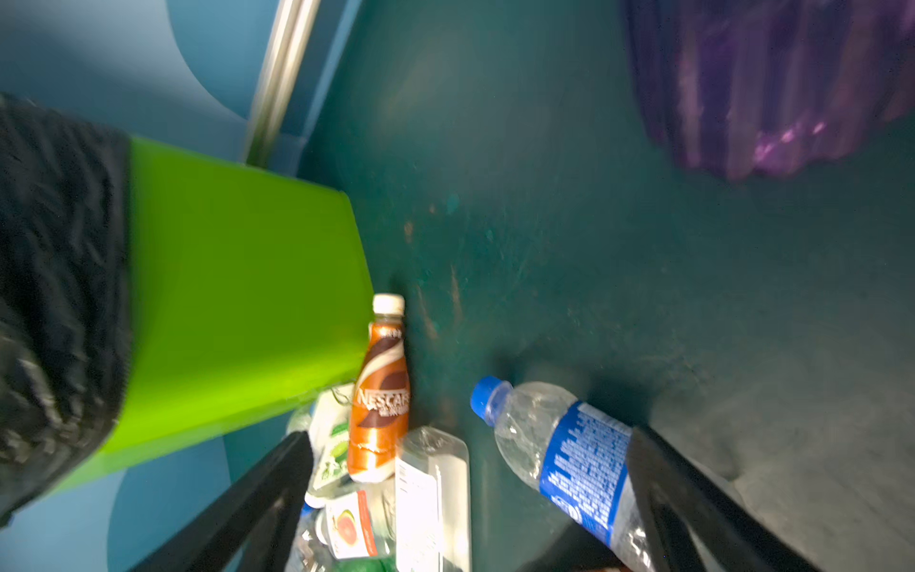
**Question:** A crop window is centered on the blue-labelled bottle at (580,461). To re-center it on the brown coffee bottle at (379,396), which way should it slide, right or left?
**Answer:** left

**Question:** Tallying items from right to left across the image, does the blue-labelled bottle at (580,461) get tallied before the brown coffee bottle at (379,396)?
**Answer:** yes

